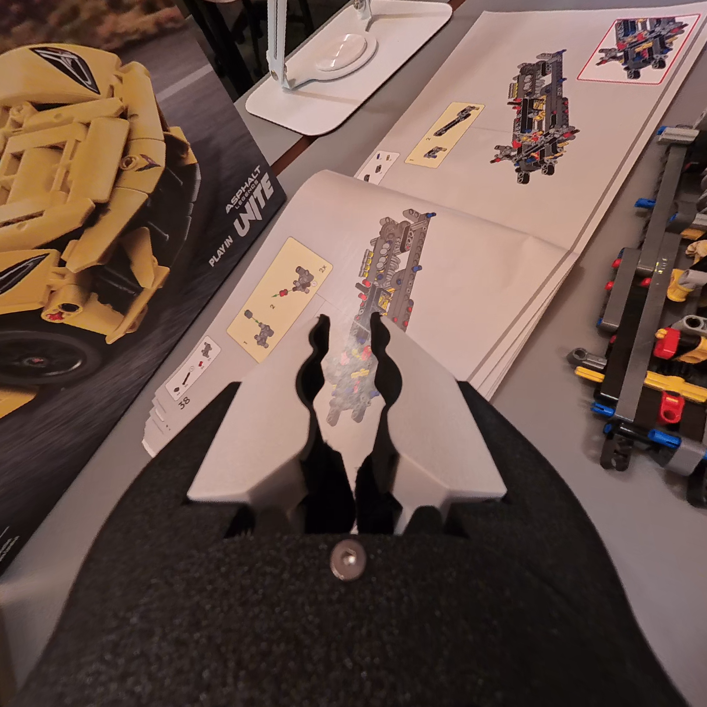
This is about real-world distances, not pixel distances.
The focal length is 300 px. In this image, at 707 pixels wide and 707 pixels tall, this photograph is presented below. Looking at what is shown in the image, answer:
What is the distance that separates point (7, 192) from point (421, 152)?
273 mm

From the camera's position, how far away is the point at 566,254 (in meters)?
0.177

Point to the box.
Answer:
(95, 191)

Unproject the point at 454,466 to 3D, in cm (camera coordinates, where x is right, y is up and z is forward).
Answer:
(2.4, -2.6, 6.9)

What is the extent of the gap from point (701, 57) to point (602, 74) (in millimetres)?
62

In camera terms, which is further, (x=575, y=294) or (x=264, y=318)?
(x=264, y=318)

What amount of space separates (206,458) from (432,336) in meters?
0.151

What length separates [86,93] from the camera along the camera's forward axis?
156 mm

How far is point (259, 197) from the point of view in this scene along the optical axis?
26.2 cm

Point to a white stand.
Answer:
(344, 95)

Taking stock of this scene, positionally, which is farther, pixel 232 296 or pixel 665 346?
pixel 232 296

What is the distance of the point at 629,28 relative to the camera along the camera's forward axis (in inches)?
9.72

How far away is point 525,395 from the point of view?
16.8 cm

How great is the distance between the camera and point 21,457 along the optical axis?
19.7 centimetres

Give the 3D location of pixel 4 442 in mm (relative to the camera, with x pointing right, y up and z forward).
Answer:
(-219, -56, 186)

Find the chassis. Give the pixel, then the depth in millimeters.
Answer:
[650,325], 155 millimeters

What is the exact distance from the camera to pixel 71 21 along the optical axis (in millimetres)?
144

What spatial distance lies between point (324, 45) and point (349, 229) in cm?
32.8

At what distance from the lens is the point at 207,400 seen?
22.5cm

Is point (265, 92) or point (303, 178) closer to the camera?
point (303, 178)
